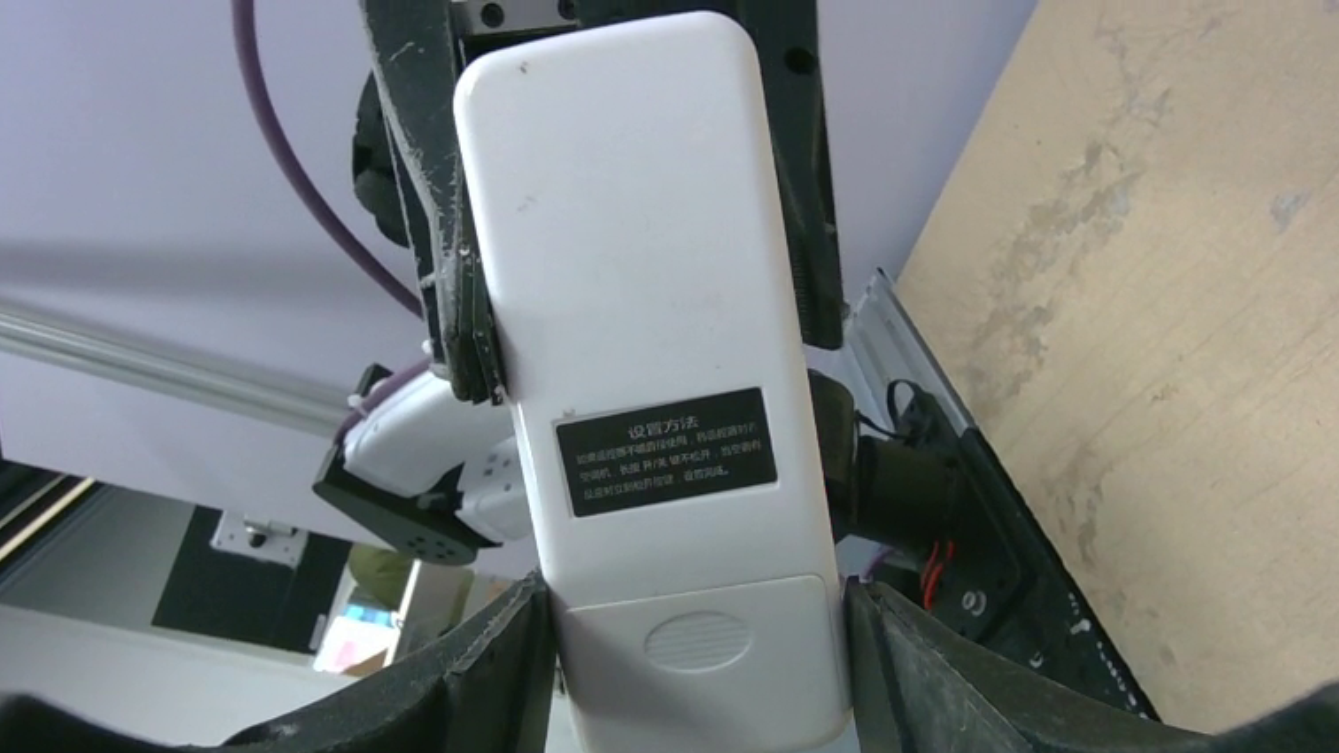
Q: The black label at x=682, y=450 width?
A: 0.016 m
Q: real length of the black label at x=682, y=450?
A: 0.036 m
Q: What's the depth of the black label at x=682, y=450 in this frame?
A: 0.133 m
